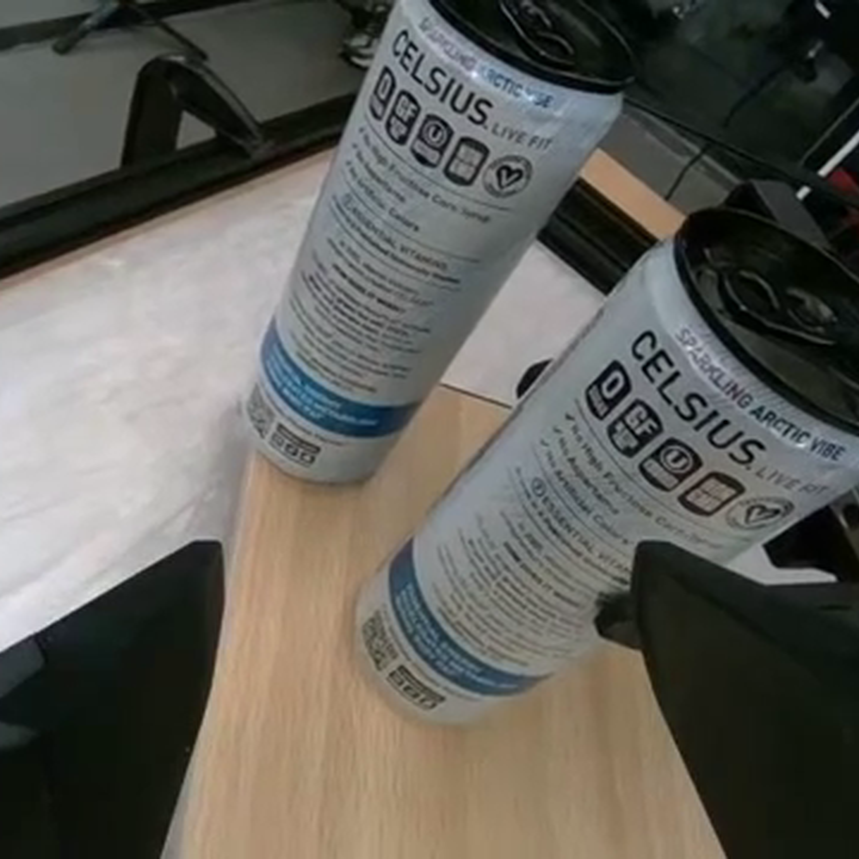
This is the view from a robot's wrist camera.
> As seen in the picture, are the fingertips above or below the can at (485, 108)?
below
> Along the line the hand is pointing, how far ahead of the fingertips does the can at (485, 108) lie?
about 7.8 cm
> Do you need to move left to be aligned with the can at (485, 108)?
no
